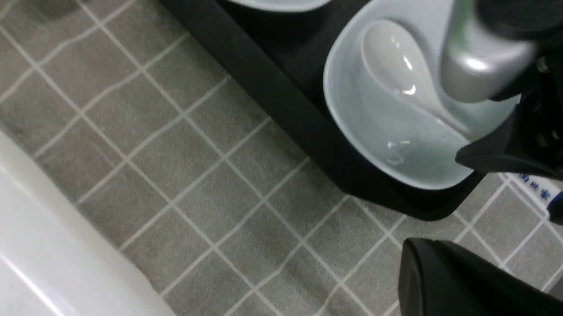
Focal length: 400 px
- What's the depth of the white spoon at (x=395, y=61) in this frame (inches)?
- Approximately 10.7 in
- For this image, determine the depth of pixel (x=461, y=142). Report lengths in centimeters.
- Approximately 27.1 cm
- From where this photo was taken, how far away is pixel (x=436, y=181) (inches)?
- Approximately 10.0 in
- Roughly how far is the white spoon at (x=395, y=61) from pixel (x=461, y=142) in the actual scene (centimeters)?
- Approximately 7.1 cm
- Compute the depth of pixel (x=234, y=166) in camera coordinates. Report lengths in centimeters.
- Approximately 26.0 cm
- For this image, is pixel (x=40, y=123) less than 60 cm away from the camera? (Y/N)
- Y
